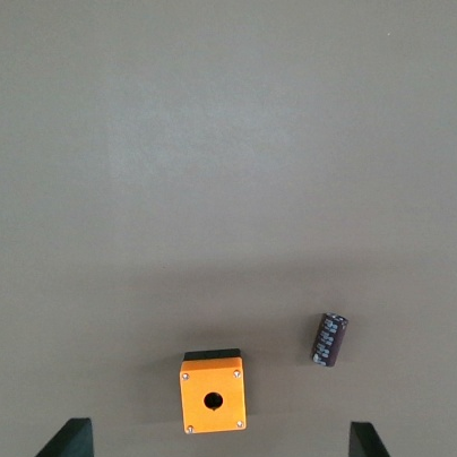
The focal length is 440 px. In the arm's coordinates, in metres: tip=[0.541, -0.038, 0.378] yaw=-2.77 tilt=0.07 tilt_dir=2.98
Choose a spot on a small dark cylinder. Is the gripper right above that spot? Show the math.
Small dark cylinder: at (329, 341)
Where the gripper would land: (224, 275)
Offset right in the image ≈ 0.127 m
Offset up in the image ≈ -0.081 m
Image right, in the arm's axes = (cos(yaw), sin(yaw)) = (cos(-2.77), sin(-2.77)) = (-0.932, -0.363)
Image up, in the arm's axes = (-sin(yaw), cos(yaw)) = (0.363, -0.932)
Move = offset right · image right + offset up · image up = 0.127 · (-0.932, -0.363) + (-0.081) · (0.363, -0.932) = (-0.148, 0.029) m
Goal = tip + move = (0.541, -0.038) + (-0.148, 0.029) = (0.393, -0.009) m
Distance to move = √((-0.148)² + 0.029²) = 0.151 m
Lined up (within 0.02 m)? 0.151 ≥ 0.02, so no
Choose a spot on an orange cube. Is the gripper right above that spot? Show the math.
Orange cube: at (213, 395)
Where the gripper would land: (224, 275)
Offset right in the image ≈ -0.016 m
Offset up in the image ≈ -0.135 m
Image right, in the arm's axes = (cos(yaw), sin(yaw)) = (cos(-2.77), sin(-2.77)) = (-0.932, -0.363)
Image up, in the arm's axes = (-sin(yaw), cos(yaw)) = (0.363, -0.932)
Move = offset right · image right + offset up · image up = -0.016 · (-0.932, -0.363) + (-0.135) · (0.363, -0.932) = (-0.034, 0.132) m
Goal = tip + move = (0.541, -0.038) + (-0.034, 0.132) = (0.507, 0.094) m
Distance to move = √((-0.034)² + 0.132²) = 0.136 m
Lined up (within 0.02 m)? 0.136 ≥ 0.02, so no
